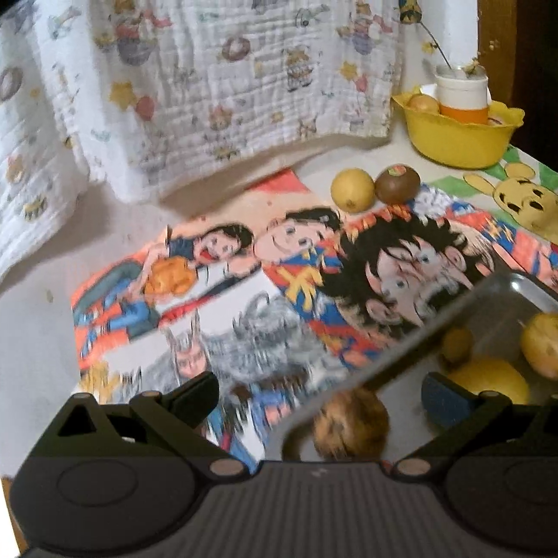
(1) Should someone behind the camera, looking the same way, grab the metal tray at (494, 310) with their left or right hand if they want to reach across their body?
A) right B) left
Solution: B)
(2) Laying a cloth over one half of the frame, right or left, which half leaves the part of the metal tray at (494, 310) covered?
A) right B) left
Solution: A)
